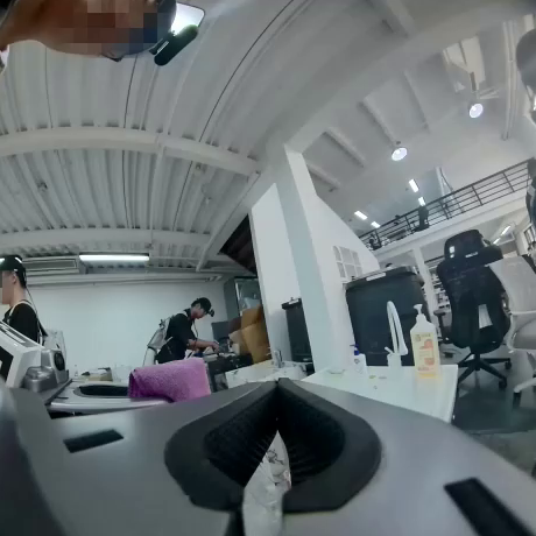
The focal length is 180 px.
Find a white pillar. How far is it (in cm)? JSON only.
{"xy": [323, 291], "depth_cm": 111.1}
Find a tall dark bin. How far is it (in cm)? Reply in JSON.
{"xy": [369, 294], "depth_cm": 116.0}
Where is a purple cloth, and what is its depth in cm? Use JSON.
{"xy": [177, 380], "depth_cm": 13.5}
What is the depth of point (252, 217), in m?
2.25
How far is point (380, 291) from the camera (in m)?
1.11
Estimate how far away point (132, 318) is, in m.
3.13
